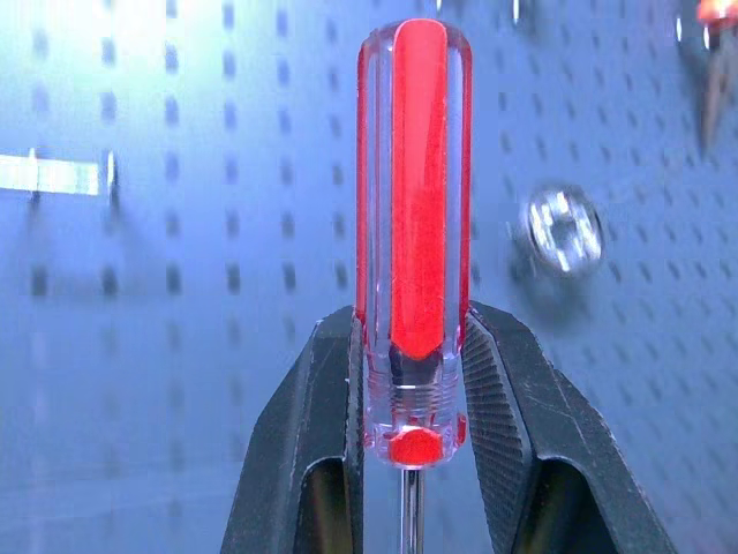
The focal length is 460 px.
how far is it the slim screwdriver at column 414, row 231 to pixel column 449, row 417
Estimated: 0.039 m.
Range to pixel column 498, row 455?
About 0.071 m from the camera.
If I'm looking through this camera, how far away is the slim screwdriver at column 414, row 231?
The slim screwdriver at column 414, row 231 sits about 0.087 m away.
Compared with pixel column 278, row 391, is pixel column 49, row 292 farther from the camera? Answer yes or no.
Yes
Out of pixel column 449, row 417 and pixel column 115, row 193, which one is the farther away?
Pixel column 115, row 193 is more distant.
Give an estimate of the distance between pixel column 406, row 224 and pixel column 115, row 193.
Estimated: 0.157 m.
